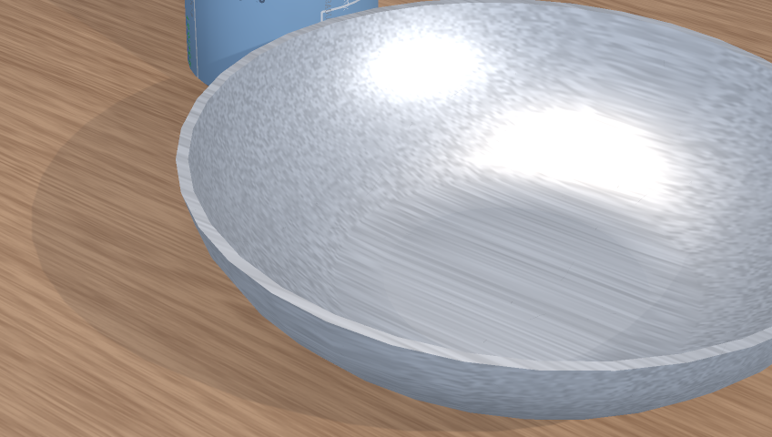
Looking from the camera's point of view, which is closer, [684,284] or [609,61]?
[684,284]

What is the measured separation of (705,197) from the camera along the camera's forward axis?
40.6cm

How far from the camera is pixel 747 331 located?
35.4 cm

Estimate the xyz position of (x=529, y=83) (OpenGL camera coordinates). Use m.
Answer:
(0.043, 0.041, -0.436)

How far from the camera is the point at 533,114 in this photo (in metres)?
0.43

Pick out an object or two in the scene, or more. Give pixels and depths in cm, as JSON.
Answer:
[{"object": "bowl", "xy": [498, 203], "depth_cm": 41.6}]

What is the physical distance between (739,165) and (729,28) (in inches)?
5.38

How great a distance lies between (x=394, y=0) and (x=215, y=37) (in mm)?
105

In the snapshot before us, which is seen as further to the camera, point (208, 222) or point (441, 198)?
point (441, 198)

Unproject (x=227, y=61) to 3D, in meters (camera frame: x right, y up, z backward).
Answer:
(-0.050, 0.050, -0.456)

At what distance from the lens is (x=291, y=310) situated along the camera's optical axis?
0.31 m

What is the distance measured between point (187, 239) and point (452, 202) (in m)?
0.08

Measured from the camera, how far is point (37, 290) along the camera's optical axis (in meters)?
0.38

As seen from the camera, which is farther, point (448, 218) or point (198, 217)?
point (448, 218)

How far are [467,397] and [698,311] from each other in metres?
0.10

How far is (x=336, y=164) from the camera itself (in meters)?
0.41

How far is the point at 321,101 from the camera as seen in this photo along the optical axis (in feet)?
1.37

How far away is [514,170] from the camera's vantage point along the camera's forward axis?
42.7 cm
